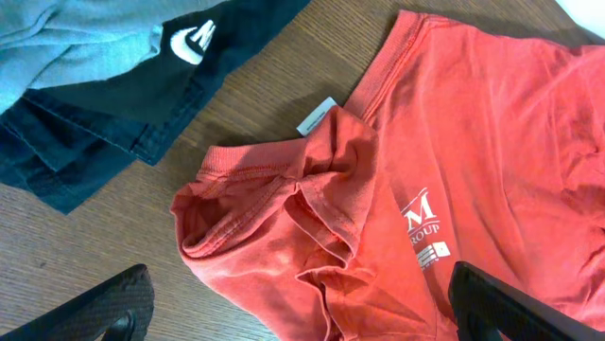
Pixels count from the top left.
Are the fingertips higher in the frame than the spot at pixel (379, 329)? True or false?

True.

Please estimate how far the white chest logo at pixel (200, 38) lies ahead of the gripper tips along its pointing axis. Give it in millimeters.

92 mm.

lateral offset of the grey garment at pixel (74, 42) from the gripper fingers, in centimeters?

Approximately 8.5 cm left.

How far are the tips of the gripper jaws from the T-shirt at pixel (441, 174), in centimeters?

roughly 19.8 cm

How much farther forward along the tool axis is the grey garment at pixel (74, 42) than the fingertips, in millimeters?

Roughly 52 mm.

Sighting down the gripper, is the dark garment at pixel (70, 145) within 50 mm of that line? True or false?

False.

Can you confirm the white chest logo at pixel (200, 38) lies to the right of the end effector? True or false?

False.

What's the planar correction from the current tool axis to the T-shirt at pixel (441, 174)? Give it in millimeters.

It's 115 mm right and 42 mm down in the gripper's frame.

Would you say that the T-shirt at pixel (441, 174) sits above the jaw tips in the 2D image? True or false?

True.

